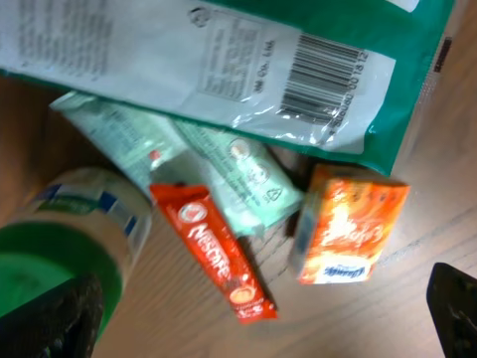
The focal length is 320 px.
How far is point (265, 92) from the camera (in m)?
0.151
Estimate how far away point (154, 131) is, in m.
0.165
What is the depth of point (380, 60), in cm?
14.9
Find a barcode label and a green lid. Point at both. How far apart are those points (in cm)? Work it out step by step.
Barcode label: pixel (322, 80), depth ~ 15.0 cm
Green lid: pixel (35, 254), depth ~ 13.1 cm
Difference across the image ~ 14.4 cm
Depth difference = 15.0 - 13.1 = 1.9 cm
Straight-line distance = sqrt(difference across the image**2 + depth difference**2) = sqrt(14.4**2 + 1.9**2) = 14.5 cm
